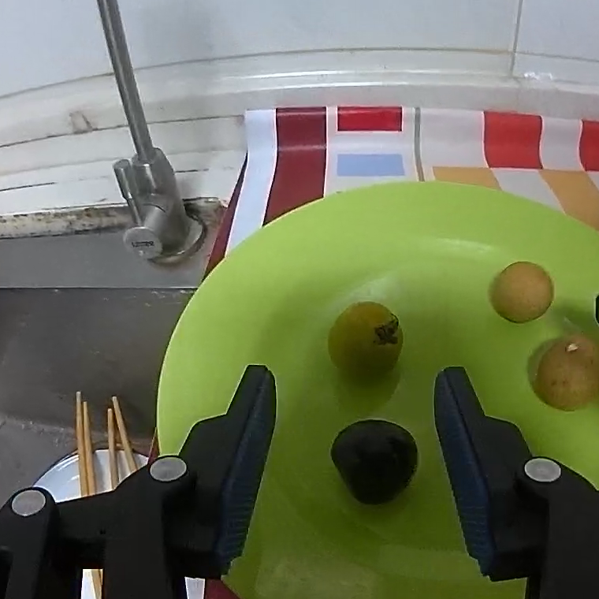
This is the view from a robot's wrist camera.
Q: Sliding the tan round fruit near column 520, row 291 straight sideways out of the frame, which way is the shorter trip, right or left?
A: right
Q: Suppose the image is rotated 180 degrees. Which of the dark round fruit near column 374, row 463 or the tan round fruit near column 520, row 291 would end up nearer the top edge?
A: the dark round fruit
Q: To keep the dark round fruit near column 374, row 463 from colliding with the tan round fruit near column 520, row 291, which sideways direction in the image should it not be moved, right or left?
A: right
